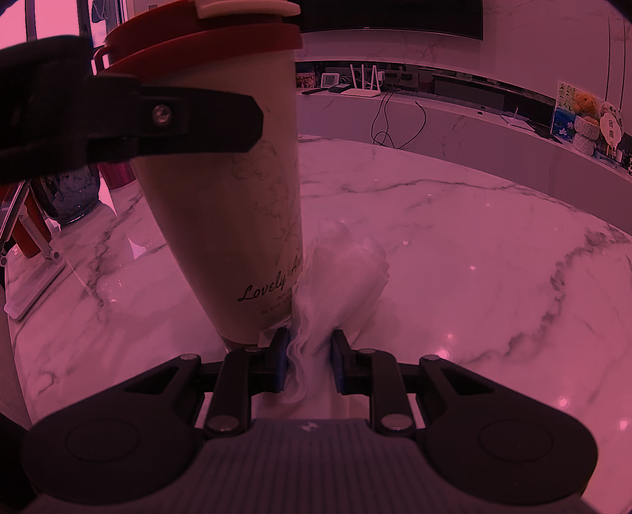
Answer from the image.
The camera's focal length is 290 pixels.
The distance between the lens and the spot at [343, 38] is 1314 mm.
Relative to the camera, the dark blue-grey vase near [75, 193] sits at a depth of 353 mm.
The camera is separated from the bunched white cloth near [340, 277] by 146 mm.
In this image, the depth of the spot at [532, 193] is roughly 334 mm.
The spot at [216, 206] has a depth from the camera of 111 mm.
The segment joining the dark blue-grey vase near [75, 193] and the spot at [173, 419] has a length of 481 mm.
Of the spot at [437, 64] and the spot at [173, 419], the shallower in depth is the spot at [173, 419].
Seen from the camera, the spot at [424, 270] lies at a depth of 242 mm.
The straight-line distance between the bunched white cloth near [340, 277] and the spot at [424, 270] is 127 mm.
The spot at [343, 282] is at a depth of 144 mm.
